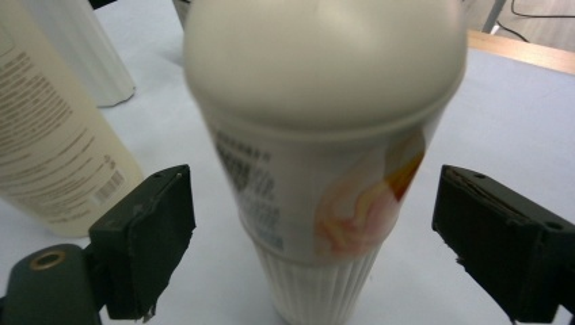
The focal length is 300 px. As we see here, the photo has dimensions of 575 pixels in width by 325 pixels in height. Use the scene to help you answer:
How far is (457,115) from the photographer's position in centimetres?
27.4

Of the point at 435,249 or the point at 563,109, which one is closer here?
the point at 435,249

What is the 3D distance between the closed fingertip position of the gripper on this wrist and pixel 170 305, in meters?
0.140

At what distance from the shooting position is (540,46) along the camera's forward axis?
0.370 m

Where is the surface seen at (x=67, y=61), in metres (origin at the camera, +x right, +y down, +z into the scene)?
(-0.208, -0.095, 0.276)

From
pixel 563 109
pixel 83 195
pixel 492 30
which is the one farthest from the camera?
pixel 492 30

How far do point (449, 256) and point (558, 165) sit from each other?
0.422 feet

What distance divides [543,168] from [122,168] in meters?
0.325

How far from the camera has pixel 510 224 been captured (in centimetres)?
6.7

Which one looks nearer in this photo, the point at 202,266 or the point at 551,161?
the point at 202,266

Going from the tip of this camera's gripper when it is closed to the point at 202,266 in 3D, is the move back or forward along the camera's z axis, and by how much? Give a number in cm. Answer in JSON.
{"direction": "forward", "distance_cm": 8.9}

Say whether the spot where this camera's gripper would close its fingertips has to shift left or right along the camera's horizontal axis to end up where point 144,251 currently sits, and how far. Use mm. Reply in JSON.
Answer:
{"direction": "left", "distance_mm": 42}

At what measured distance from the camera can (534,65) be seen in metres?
0.316

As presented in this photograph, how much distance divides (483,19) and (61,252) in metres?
2.073

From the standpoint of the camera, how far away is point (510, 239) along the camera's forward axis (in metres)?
0.067

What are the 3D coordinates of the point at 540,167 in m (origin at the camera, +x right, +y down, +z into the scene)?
(0.201, 0.004, 0.232)

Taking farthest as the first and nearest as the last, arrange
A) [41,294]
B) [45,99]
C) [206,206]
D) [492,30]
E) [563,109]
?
[492,30], [563,109], [206,206], [45,99], [41,294]

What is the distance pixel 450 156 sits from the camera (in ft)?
0.804

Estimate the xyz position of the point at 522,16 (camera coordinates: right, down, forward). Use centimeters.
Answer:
(127.8, -78.8, 158.7)

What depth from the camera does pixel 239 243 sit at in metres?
0.210

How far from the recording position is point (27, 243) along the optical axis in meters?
0.222

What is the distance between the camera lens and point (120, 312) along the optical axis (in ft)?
0.219

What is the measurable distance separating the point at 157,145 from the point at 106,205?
83mm

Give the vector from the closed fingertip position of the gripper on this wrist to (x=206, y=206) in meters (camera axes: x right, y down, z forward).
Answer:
(-0.072, 0.028, 0.119)

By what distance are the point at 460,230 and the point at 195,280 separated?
0.168 metres

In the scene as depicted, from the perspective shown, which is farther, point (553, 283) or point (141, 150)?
point (141, 150)

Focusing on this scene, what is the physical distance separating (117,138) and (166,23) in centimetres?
29.5
